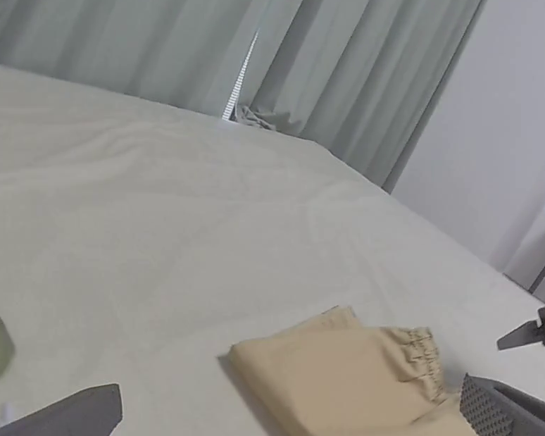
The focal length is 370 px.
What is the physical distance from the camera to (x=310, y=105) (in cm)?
165.7

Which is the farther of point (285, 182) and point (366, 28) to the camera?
point (366, 28)

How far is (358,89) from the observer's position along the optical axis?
5.773 ft

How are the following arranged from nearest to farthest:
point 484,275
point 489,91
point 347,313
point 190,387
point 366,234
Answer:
point 190,387 < point 347,313 < point 366,234 < point 484,275 < point 489,91

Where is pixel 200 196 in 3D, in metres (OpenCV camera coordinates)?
(-0.130, -0.038, 0.651)

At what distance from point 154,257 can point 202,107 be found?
40.17 inches

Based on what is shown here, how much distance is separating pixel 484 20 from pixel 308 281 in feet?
7.335

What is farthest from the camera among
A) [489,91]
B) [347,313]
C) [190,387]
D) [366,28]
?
[489,91]

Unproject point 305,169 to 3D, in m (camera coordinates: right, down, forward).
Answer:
(0.111, -0.162, 1.201)

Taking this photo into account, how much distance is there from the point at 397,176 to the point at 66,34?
199.4cm

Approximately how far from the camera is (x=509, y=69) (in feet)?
5.982

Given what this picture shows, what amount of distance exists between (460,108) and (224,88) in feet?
4.929

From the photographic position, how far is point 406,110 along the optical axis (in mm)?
2051

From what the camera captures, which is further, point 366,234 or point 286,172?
point 286,172

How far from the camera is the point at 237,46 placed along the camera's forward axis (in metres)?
1.268

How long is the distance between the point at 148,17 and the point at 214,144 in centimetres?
48.4

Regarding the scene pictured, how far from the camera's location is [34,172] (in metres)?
0.468

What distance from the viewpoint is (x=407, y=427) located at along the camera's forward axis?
298 mm

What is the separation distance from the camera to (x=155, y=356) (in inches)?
12.39

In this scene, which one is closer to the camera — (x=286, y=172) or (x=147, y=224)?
(x=147, y=224)

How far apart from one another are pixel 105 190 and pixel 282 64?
44.37 inches

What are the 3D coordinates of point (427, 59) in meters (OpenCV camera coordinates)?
(0.900, -0.919, 1.905)

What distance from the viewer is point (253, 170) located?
0.936 metres
